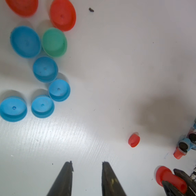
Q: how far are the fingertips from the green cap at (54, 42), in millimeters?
117 millimeters
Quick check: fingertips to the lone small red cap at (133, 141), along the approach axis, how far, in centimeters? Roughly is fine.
12 centimeters
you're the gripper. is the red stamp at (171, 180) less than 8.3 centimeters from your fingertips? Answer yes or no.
No
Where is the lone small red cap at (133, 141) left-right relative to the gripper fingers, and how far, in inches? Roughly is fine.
Right: 4 inches
